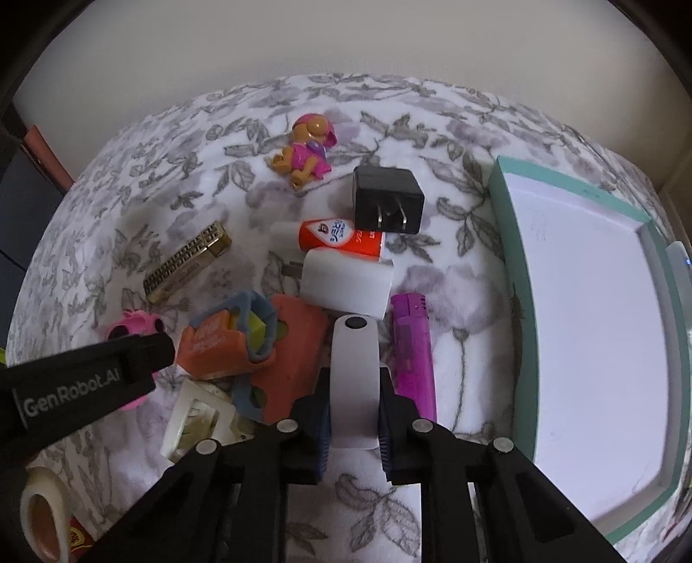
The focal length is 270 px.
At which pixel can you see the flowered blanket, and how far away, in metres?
(164, 182), 0.229 metres

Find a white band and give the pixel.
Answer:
(354, 381)

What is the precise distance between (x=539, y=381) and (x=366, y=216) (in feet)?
0.405

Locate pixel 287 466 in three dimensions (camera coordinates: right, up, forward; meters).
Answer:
(-0.017, -0.044, 0.062)

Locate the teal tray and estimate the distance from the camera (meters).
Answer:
[514, 277], 0.140 meters

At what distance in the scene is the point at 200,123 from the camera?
0.911 ft

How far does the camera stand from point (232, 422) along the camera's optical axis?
11.6 centimetres

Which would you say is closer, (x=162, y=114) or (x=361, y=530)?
(x=361, y=530)

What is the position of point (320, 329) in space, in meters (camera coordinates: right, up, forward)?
(-0.016, -0.013, 0.137)

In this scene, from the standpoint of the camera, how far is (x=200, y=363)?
12.0cm

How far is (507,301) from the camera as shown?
0.488 ft

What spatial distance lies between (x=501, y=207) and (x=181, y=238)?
0.253 metres

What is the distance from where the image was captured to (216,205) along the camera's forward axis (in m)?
0.199

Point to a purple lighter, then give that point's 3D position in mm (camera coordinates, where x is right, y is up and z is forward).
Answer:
[412, 351], at (32, -24, 135)

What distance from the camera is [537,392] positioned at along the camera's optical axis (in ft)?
0.325

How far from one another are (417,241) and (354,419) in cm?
12.3

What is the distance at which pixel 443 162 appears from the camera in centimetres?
19.5

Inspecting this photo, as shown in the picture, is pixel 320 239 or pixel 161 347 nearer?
pixel 161 347

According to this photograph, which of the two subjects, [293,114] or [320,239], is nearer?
[320,239]

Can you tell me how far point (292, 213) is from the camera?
18.6 centimetres
